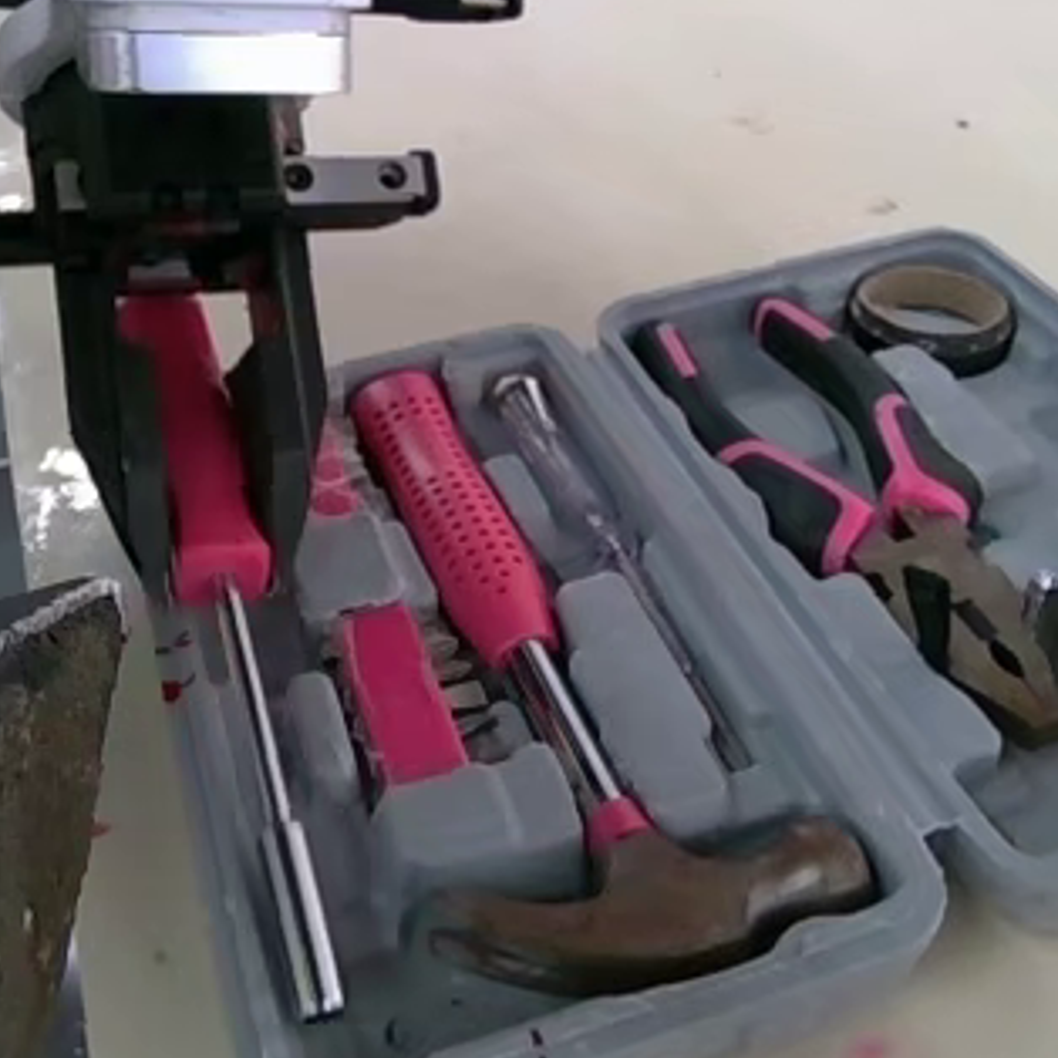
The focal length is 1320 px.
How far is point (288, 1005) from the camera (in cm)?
21.9
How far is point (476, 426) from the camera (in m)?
0.34
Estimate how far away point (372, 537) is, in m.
0.30
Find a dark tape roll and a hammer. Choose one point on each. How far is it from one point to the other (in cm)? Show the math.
Dark tape roll: at (972, 338), depth ≈ 33.7 cm
Hammer: at (672, 918), depth ≈ 22.2 cm
Offset across the image ≈ 15.0 cm
Depth offset = 33.7 - 22.2 = 11.5 cm
Straight-line distance = √(offset across the image² + depth offset²) = √(15.0² + 11.5²) = 18.9 cm
